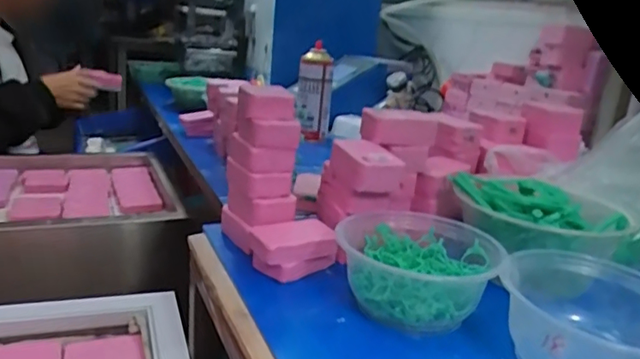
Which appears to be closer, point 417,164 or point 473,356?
point 473,356

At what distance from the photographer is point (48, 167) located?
1.040 metres

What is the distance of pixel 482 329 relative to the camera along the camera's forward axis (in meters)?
0.424

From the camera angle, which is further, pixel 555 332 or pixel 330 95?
pixel 330 95

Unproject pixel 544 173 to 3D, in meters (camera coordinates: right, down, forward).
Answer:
(0.255, -0.007, 0.614)

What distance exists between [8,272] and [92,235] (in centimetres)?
12.6

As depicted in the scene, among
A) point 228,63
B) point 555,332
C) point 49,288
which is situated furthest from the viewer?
point 228,63

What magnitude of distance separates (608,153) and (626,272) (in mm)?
250

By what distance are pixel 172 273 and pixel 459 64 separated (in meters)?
0.793

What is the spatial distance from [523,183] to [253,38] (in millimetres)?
972

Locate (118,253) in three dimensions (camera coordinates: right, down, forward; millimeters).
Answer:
(-301, 110, 808)

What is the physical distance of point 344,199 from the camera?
1.623 ft

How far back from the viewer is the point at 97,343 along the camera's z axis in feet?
2.153

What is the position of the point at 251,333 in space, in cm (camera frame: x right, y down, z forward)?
(-5.1, 11.5, 40.4)

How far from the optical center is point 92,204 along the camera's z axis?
36.65 inches

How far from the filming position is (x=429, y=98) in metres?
1.238

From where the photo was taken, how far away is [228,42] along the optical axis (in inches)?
51.50

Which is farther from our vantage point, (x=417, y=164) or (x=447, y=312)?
(x=417, y=164)

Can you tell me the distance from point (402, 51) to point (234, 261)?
1082 mm

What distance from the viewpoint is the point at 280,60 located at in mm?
1297

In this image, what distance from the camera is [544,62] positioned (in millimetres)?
915

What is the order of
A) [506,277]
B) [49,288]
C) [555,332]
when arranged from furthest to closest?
[49,288] > [506,277] > [555,332]

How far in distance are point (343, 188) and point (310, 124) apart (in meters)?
0.535
